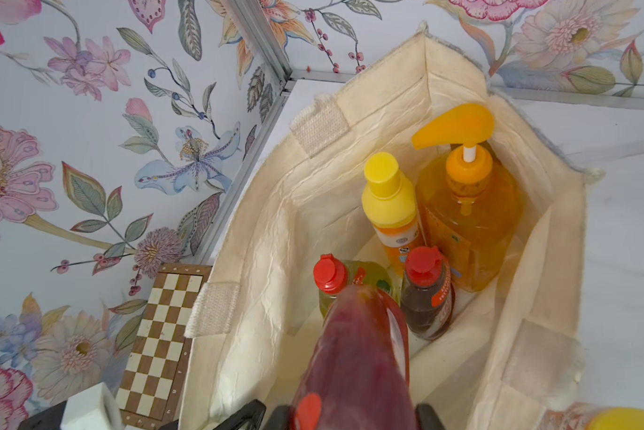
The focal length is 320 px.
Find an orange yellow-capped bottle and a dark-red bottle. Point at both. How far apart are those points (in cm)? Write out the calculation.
Orange yellow-capped bottle: at (387, 197), depth ≈ 26.6 cm
Dark-red bottle: at (428, 291), depth ≈ 27.2 cm
Offset in the image plane ≈ 8.3 cm
Depth offset = 27.2 − 26.6 = 0.6 cm
Straight-line distance = √(offset in the image plane² + depth offset²) = √(8.3² + 0.6²) = 8.3 cm
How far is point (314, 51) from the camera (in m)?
0.645
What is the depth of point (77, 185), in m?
0.444
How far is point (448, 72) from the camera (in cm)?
22.1
